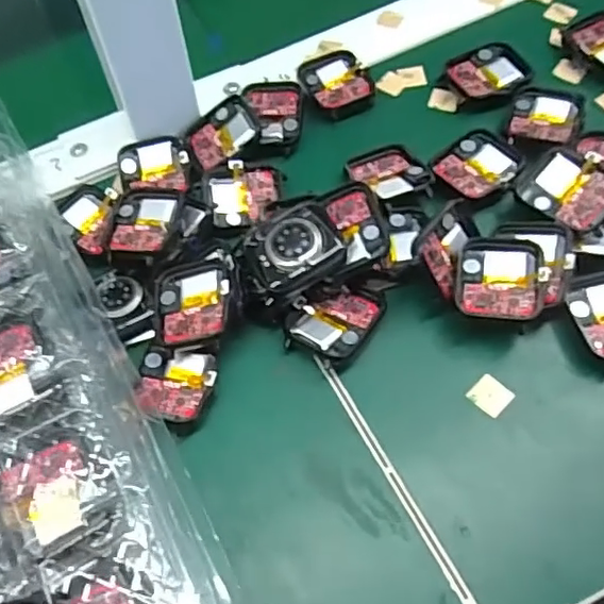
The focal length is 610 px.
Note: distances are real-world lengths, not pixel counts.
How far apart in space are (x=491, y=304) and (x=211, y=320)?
4.99 inches

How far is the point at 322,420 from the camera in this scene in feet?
0.90

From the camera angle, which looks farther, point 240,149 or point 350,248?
point 240,149

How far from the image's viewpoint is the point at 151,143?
1.149ft

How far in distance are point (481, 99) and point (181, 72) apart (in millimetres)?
167

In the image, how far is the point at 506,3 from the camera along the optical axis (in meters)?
0.41

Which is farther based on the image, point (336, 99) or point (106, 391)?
point (336, 99)

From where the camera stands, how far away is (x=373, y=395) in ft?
0.92

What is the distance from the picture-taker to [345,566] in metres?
0.24

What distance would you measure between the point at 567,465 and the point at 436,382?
6.3cm

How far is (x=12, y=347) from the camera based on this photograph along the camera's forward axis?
0.797 ft

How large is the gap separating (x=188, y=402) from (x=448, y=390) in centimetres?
11.8

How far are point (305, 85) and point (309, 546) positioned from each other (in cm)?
26.0

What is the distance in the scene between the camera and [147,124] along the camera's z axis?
0.34m

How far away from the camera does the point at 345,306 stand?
29.6 cm

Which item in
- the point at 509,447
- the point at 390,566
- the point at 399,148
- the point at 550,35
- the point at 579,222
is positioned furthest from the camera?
the point at 550,35

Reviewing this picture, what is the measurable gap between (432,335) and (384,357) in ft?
0.09

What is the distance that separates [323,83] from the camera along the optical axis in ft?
1.23

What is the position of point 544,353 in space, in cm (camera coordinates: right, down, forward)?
(11.1, 2.4, 29.0)

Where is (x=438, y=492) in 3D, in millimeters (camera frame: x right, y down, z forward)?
(57, 81, 257)

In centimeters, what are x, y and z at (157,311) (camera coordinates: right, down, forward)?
(-6.8, 0.4, 28.7)

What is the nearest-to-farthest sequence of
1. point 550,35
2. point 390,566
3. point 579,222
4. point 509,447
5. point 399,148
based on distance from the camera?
point 390,566 → point 509,447 → point 579,222 → point 399,148 → point 550,35

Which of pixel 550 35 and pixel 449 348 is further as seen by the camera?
pixel 550 35
